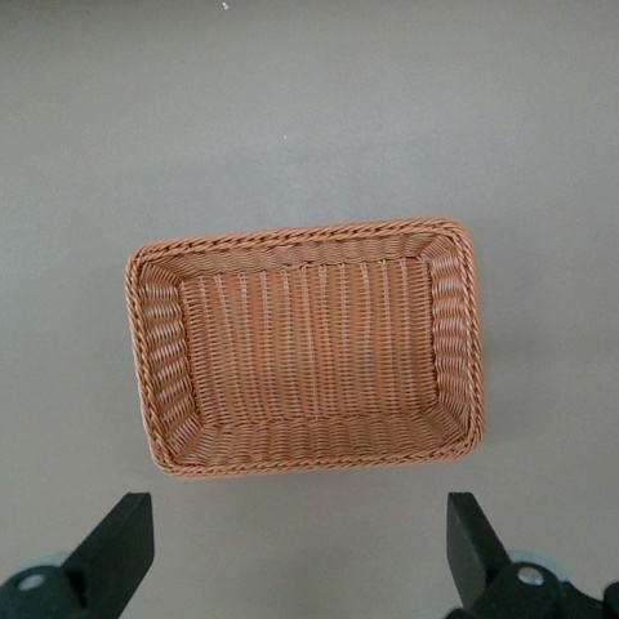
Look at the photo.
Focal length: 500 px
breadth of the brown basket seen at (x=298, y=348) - 0.240 m.
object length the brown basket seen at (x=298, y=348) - 0.340 m.
